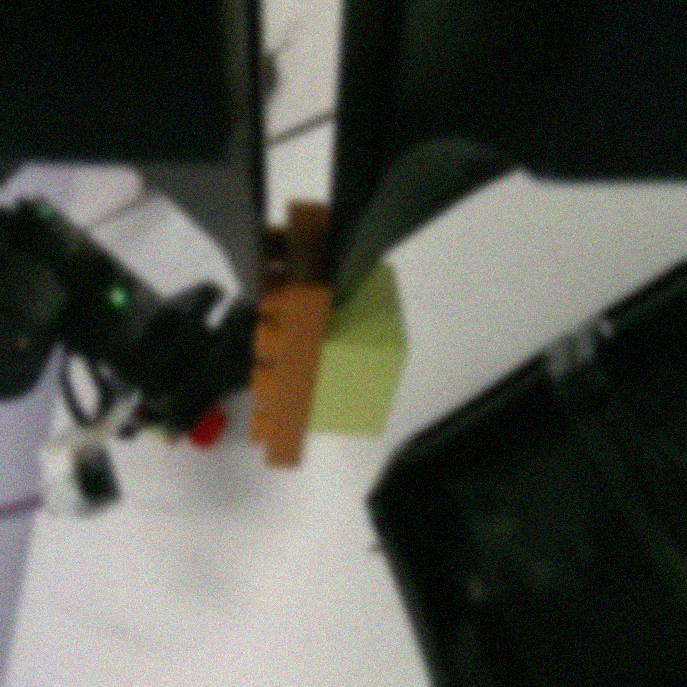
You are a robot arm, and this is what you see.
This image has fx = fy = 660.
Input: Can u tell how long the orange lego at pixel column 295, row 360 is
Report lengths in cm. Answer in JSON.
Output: {"estimate_cm": 6.6}
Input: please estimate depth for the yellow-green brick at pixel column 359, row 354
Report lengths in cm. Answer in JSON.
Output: {"estimate_cm": 14.2}
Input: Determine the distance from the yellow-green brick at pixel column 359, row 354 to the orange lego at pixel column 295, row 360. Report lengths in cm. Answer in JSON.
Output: {"estimate_cm": 1.4}
